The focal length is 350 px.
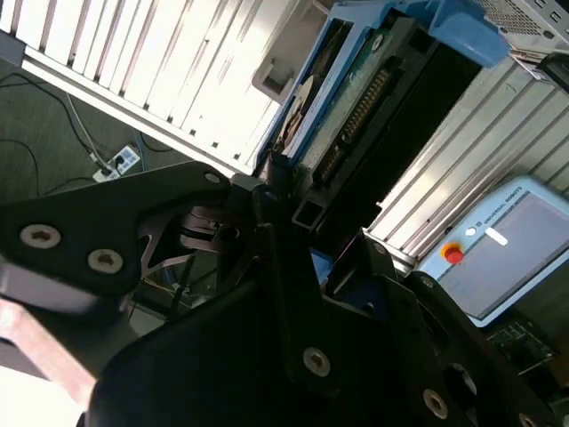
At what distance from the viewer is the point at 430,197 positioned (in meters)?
0.623

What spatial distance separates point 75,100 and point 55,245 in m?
1.588

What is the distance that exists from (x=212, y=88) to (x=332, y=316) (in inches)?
20.06

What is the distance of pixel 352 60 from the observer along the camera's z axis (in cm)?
12.5

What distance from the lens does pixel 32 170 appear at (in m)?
1.534

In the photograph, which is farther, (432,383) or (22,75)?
(22,75)

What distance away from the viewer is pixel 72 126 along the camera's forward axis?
1.432 meters

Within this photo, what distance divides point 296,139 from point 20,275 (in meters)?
0.113

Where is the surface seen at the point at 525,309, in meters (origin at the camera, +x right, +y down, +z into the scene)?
(1.333, 0.533, 1.912)

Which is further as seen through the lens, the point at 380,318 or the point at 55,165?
the point at 55,165

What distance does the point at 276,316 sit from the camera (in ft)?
0.236

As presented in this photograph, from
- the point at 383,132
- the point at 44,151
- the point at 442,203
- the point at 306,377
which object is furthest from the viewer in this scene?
the point at 44,151

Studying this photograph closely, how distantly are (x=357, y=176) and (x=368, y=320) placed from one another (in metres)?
0.045

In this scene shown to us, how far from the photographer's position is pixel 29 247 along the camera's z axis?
6.3 cm

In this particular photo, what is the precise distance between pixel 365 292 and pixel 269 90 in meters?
0.433

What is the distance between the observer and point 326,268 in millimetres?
126

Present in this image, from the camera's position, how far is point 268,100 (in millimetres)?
540

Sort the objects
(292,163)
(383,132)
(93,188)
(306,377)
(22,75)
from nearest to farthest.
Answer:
(306,377), (93,188), (383,132), (292,163), (22,75)

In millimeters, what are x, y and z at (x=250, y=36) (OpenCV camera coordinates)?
(-46, -247, 496)

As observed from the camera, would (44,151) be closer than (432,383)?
No

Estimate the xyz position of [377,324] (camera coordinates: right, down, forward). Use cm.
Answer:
(2.4, 2.8, 8.9)

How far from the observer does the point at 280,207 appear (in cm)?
11.5

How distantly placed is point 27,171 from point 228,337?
1856 mm
